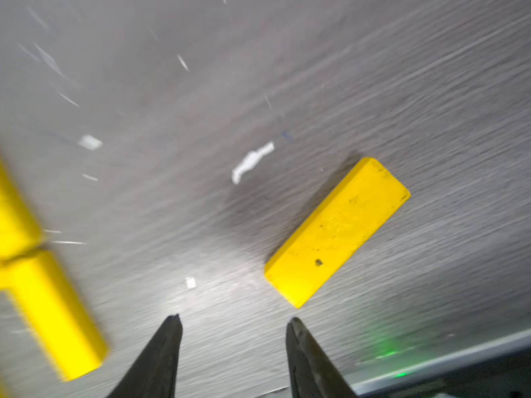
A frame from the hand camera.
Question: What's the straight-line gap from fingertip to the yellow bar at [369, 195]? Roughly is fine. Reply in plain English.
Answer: The yellow bar at [369, 195] is 3 in away.

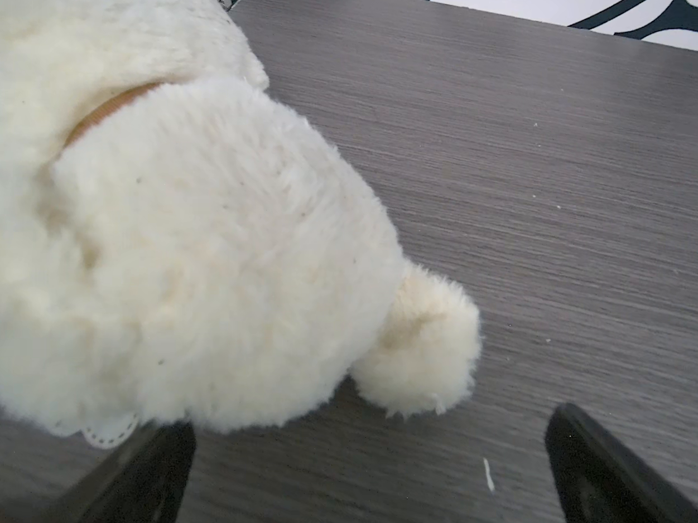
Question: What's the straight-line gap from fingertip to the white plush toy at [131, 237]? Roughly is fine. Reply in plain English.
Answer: The white plush toy at [131, 237] is 3 in away.

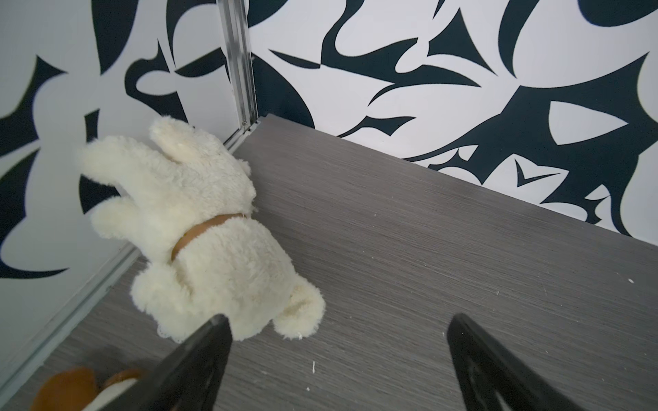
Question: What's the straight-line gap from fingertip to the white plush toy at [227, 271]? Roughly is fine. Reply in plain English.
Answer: The white plush toy at [227, 271] is 5 in away.

